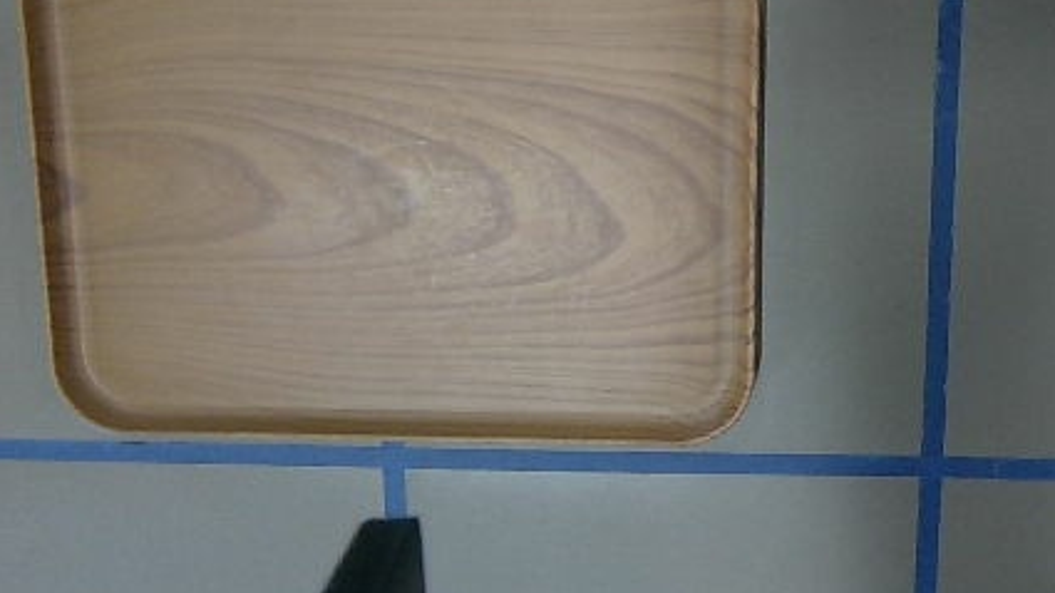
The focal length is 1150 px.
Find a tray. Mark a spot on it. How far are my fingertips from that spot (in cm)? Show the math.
Where the fingertips would meet: at (766, 543), depth ≈ 16.0 cm
Tray: at (413, 182), depth ≈ 50.1 cm
Ahead = object depth - fingertip depth = 50.1 - 16.0 = 34.1 cm
Right of the fingertips ≈ -12.7 cm
Down from the fingertips ≈ -3.5 cm
Total distance = sqrt(ahead^2 + right^2 + down^2) = sqrt(34.1^2 + (-12.7)^2 + (-3.5)^2) = 36.6 cm
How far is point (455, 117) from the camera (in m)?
0.496
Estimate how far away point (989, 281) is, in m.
0.503
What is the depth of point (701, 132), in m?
0.493
